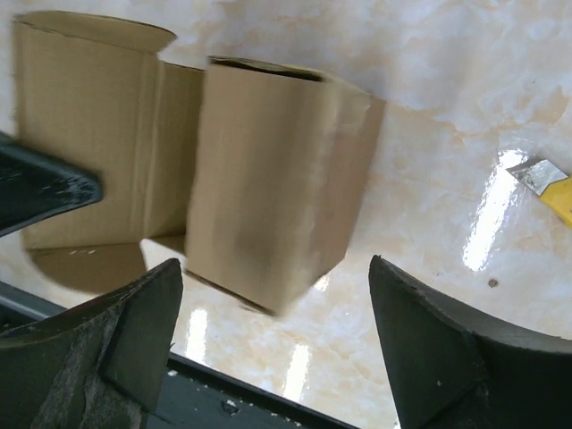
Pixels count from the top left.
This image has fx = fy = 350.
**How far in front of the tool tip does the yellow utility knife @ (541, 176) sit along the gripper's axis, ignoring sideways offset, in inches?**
Around 3.0 in forward.

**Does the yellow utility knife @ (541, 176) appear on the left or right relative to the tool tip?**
Looks like right.

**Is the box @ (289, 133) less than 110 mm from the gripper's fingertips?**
Yes.

